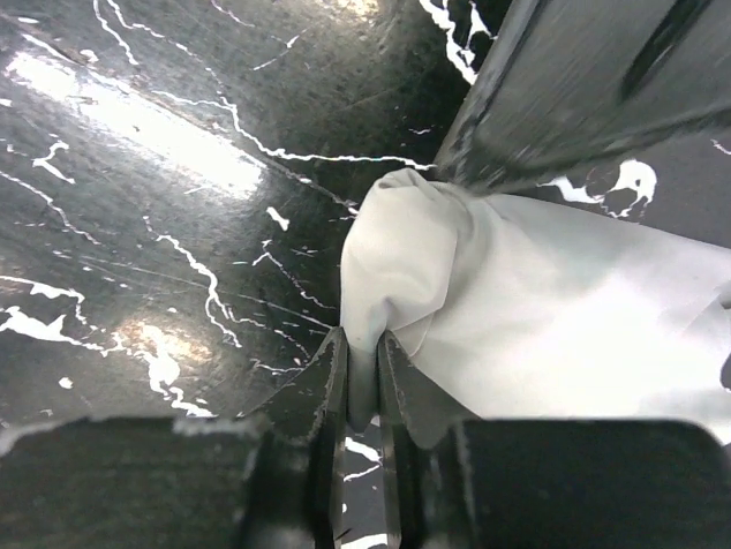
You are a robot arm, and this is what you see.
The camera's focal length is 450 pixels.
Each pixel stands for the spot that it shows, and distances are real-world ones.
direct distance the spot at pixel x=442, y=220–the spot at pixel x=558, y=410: 9.3 centimetres
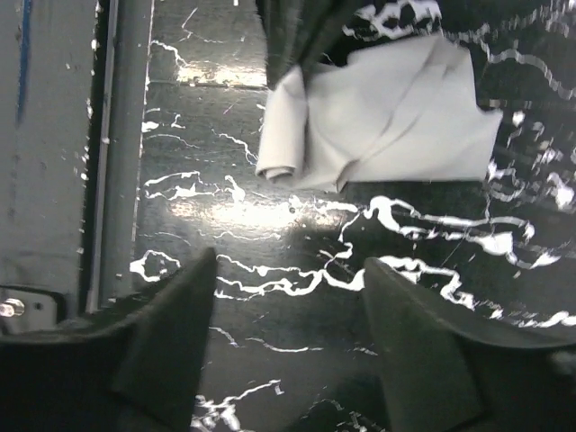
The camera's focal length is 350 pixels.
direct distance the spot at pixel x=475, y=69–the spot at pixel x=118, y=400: 25.4 centimetres
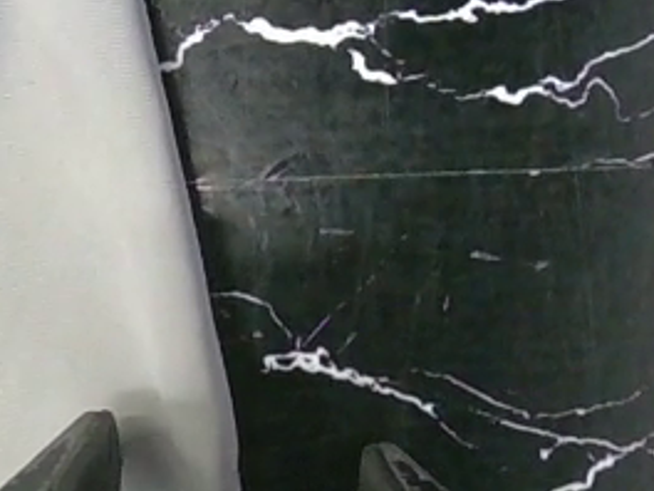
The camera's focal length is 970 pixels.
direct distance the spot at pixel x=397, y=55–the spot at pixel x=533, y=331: 4.6 centimetres
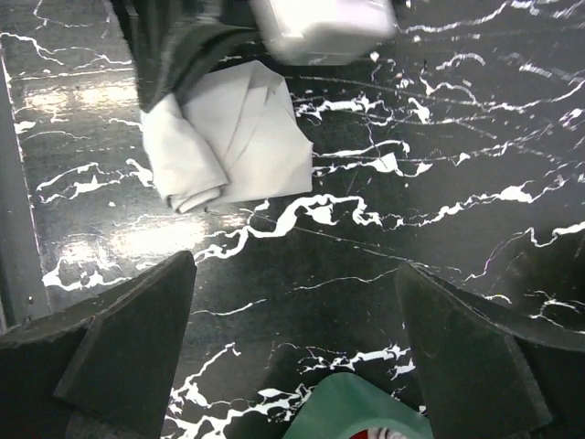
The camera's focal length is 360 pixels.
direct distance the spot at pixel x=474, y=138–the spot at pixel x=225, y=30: 20.8 centimetres
